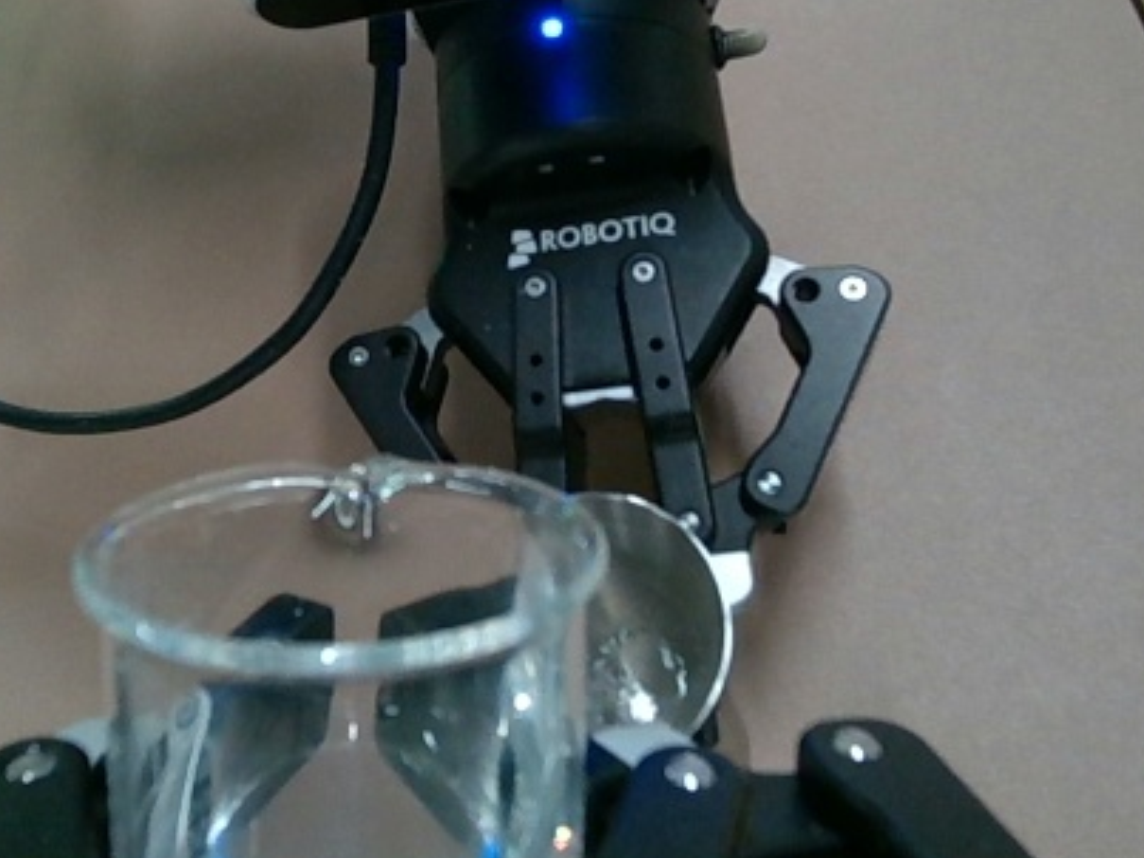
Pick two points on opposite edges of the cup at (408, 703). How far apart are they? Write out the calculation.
Physical size: about 4.5 cm
Opposite edges: (114, 703), (583, 703)
Size in pixels = 583 - 114 = 469 px
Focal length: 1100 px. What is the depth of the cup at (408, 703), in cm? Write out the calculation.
Depth = focal length * physical size / size in pixels = 1100 * 4.5 / 469 = 10.6 cm
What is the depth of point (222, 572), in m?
0.161
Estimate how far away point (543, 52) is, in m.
0.246
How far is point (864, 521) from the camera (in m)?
0.293
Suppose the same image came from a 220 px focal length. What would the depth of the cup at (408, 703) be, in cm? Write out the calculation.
Depth = focal length * physical size / size in pixels = 220 * 4.5 / 469 = 2.1 cm
